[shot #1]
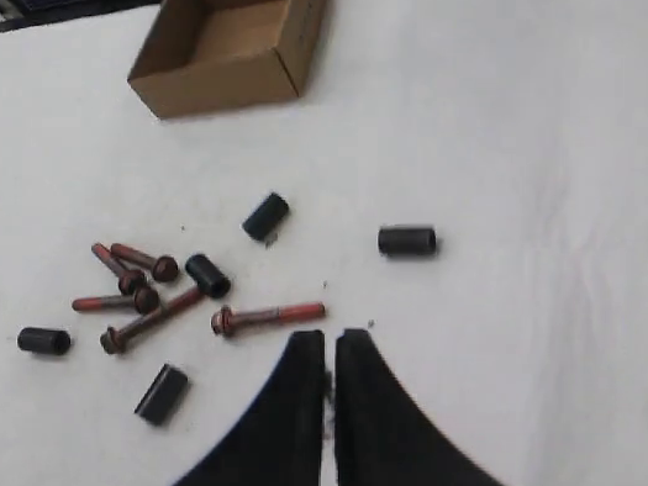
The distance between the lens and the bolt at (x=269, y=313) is 0.40 m.
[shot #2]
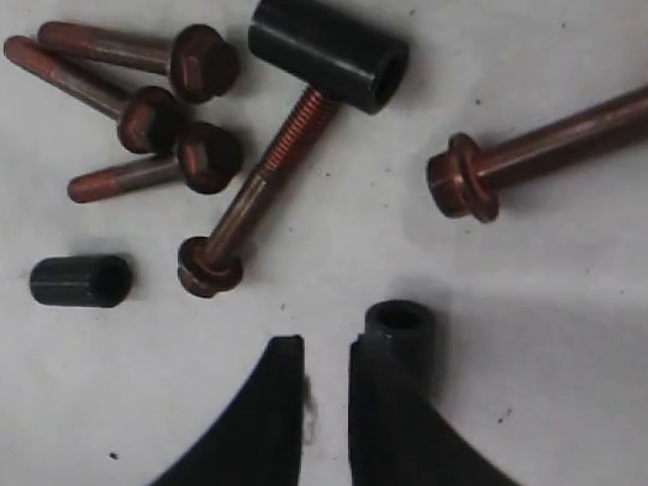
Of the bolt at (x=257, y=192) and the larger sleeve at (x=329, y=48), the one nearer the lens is the larger sleeve.
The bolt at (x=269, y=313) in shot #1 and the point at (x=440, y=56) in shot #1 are 0.25 m apart.
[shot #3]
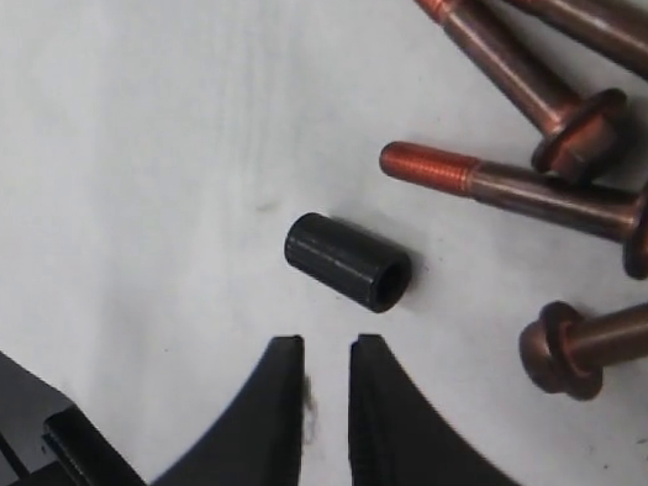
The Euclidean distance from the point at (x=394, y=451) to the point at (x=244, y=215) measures 0.14 m.
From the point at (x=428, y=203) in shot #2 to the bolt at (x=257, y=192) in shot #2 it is 0.05 m.
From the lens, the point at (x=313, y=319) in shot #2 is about 0.18 m away.
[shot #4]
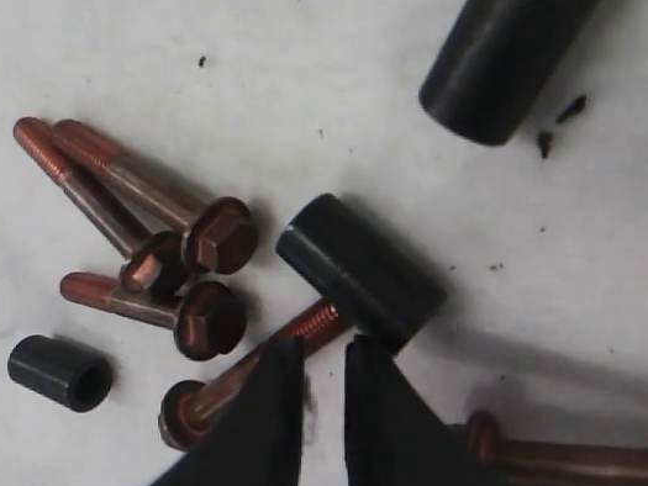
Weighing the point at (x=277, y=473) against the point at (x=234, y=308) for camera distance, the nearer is the point at (x=277, y=473).
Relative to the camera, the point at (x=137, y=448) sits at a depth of 0.21 m.
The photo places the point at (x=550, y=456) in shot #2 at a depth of 0.15 m.
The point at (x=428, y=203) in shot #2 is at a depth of 0.15 m.
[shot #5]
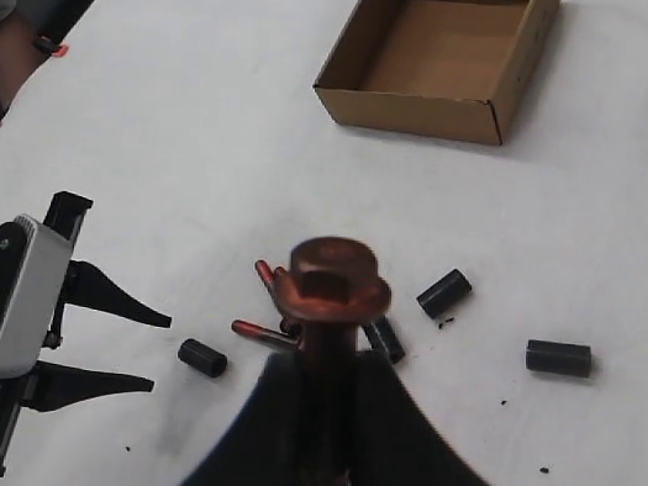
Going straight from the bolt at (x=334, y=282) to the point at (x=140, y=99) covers 0.62 m.
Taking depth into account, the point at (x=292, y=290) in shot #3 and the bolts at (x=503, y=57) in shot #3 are 0.11 m apart.
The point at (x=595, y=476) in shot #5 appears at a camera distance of 0.34 m.
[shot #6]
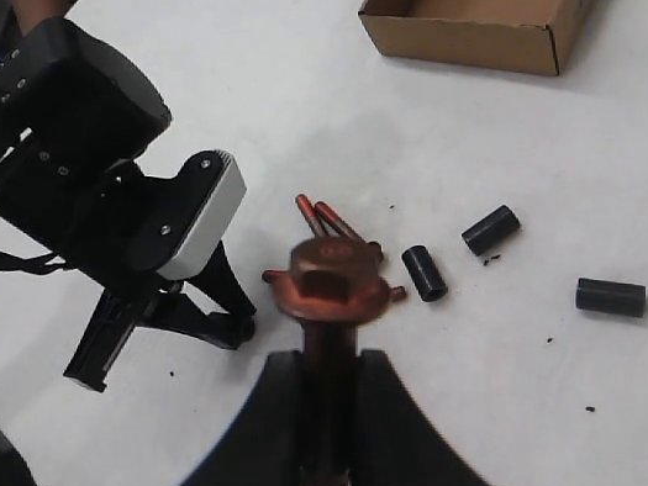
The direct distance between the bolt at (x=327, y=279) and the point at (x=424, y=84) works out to 0.41 m.
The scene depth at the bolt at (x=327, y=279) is 0.09 m.
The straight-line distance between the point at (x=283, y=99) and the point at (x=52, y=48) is 0.29 m.
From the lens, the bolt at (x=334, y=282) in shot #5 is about 0.09 m away.
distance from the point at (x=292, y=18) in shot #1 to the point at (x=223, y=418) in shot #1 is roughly 0.33 m
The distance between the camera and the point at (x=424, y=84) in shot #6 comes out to 0.47 m.
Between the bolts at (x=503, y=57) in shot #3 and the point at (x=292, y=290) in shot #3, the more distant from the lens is the point at (x=292, y=290) in shot #3.
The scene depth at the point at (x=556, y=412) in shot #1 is 0.31 m.
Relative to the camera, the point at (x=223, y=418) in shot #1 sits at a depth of 0.38 m.
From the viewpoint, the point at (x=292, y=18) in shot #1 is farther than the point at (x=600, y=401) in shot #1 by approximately 0.21 m.
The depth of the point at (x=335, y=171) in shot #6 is 0.48 m.
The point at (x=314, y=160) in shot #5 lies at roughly 0.52 m from the camera.
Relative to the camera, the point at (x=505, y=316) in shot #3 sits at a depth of 0.15 m.
